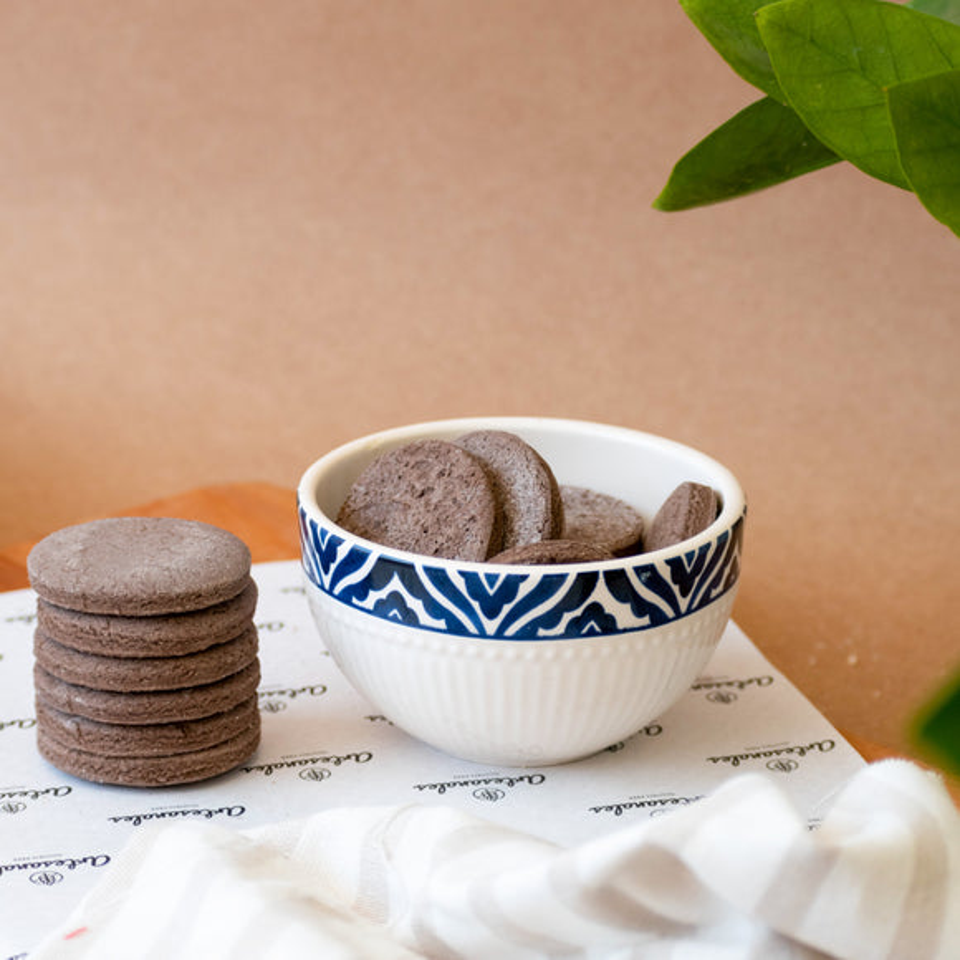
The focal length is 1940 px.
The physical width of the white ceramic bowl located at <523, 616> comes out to 116 mm.
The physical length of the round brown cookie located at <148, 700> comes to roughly 59 mm.
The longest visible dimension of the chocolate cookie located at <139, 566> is 61 mm.
